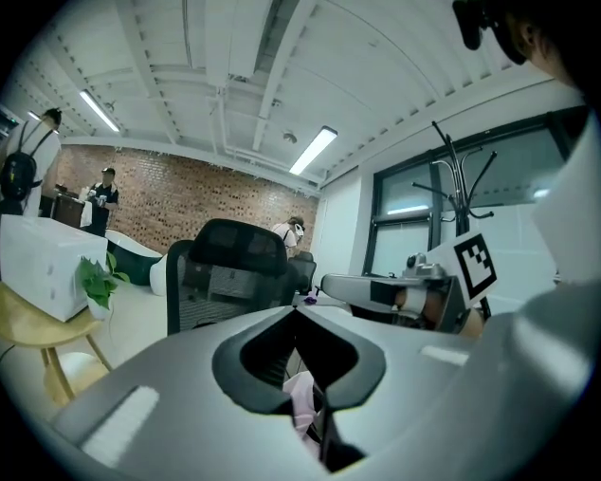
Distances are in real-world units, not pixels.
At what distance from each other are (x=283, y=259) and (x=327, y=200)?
8.446ft

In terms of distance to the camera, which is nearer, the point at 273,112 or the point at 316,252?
the point at 273,112

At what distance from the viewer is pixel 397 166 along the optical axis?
1737 millimetres

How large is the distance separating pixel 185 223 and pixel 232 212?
919 mm

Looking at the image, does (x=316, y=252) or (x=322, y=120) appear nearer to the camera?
(x=322, y=120)

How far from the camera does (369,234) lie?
2007 mm

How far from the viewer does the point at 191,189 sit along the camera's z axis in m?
2.184

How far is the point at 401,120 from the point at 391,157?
0.515m

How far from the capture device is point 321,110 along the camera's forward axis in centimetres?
142.3

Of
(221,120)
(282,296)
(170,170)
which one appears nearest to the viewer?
(282,296)

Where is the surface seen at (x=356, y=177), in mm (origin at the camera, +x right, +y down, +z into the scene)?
(913, -1008, 2113)

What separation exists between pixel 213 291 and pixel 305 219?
278.7cm

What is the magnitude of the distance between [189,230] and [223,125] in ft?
6.064

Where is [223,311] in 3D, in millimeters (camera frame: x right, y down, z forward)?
(-278, 259, 449)

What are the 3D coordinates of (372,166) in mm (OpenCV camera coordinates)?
(1142, -1172, 1988)

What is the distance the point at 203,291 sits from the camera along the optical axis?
16.75 inches

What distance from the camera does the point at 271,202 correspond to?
2.817m

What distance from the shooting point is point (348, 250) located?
6.449ft

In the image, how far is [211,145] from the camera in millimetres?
2273

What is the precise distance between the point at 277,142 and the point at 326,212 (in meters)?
1.597

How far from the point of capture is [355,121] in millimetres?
1480

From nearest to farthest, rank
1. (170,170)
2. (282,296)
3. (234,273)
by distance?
(234,273) → (282,296) → (170,170)

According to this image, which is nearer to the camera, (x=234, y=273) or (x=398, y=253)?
(x=234, y=273)
